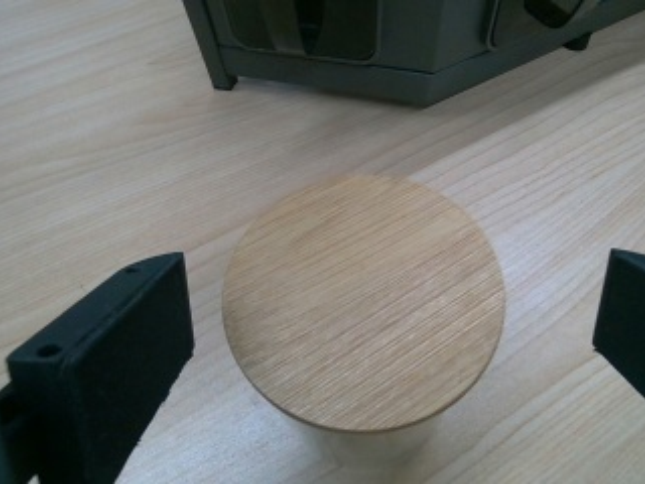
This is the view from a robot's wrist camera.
What's the depth to the spot at (234,444) in cm? Roughly is fine.
Answer: ~18 centimeters
Find the distance between the spot at (152,158) and the camera. I need it in cm. Roughly is fine.
Answer: ~26 centimeters
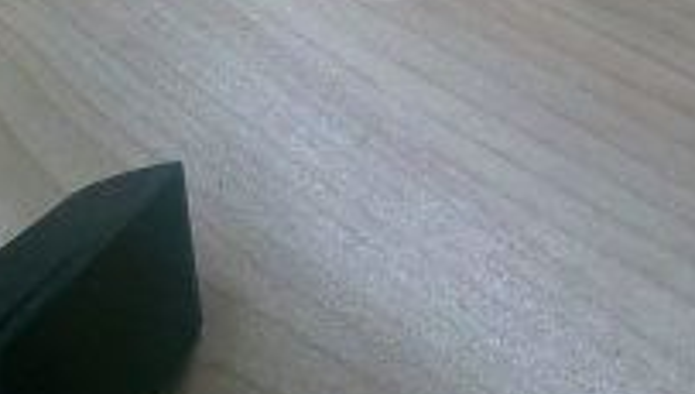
What's the depth to the spot at (118,334) in cm? Roughly is fine.
Answer: ~8 centimeters
Find the distance between the spot at (302,337) and the camera. I need it in cm. Roughly is fine.
Answer: ~12 centimeters
